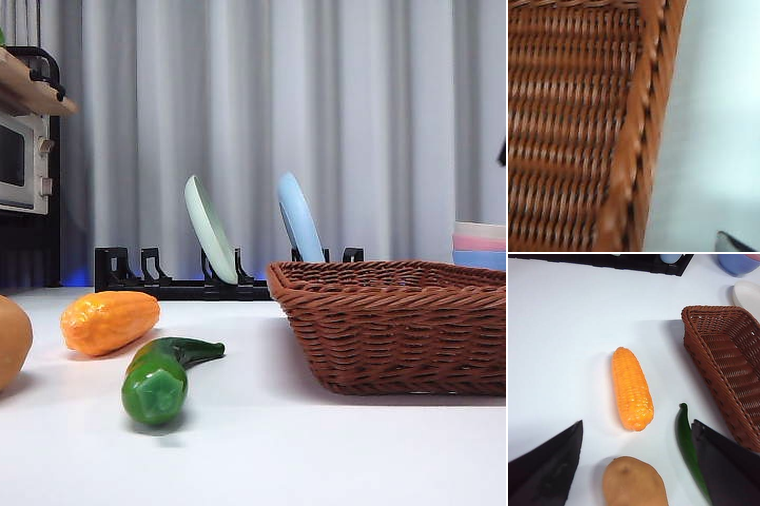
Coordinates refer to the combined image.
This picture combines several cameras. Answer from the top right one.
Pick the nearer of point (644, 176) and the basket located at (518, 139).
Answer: Point (644, 176)
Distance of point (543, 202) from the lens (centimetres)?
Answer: 27.4 cm
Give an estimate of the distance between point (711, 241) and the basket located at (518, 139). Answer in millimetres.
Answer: 123 mm
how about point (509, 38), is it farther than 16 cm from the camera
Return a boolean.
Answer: True
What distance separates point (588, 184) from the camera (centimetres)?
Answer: 27.3 cm
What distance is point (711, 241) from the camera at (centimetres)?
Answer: 26.1 cm
